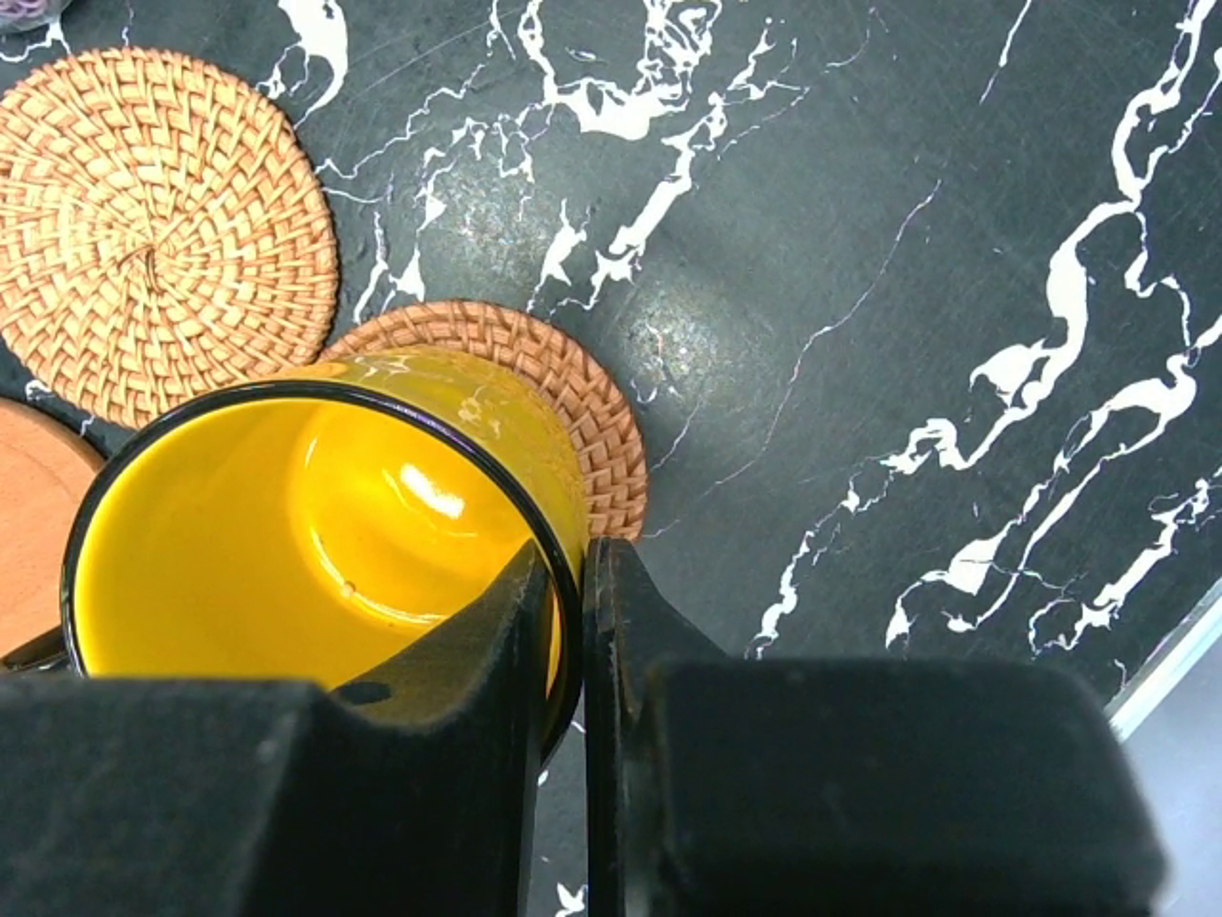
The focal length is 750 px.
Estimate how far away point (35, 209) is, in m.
0.196
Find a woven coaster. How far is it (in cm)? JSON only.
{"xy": [167, 239], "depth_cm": 19.9}
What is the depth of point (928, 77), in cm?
20.1
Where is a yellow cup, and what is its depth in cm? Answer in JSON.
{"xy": [287, 530], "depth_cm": 17.2}
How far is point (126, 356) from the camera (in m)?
0.206
